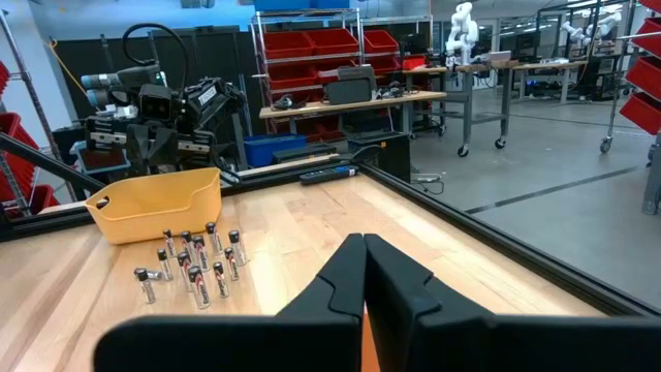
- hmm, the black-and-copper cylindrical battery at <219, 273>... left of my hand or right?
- left
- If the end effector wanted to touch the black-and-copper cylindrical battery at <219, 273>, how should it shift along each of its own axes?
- 14.1 cm to the left, 16.9 cm down, 22.6 cm forward
